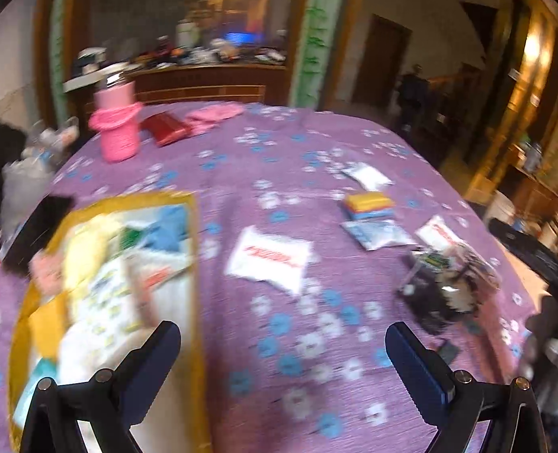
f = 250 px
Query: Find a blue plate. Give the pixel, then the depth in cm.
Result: I can't spot any blue plate.
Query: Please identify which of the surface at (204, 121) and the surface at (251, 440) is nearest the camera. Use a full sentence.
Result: When the surface at (204, 121) and the surface at (251, 440) are compared by distance to the camera, the closer is the surface at (251, 440).
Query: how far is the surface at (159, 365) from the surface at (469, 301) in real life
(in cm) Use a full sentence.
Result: Between the surface at (469, 301) and the surface at (159, 365), the distance is 27.4 cm.
